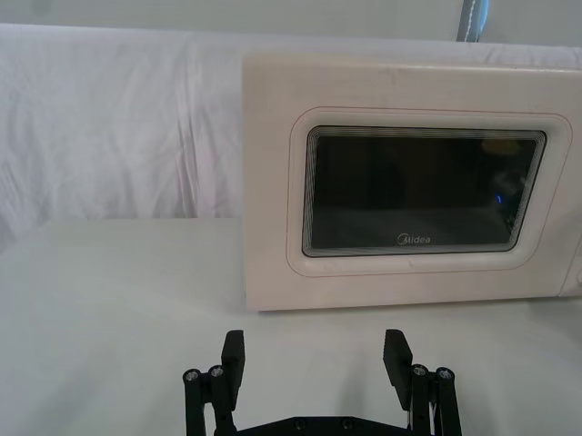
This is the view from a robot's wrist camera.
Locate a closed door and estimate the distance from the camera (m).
x=409, y=191, 0.34 meters

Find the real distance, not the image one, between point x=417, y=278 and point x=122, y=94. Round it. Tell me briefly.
Close to 0.56 meters.

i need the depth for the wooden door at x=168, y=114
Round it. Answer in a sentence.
There isn't a wooden door in this view.

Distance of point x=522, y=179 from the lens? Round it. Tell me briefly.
Around 0.34 meters.

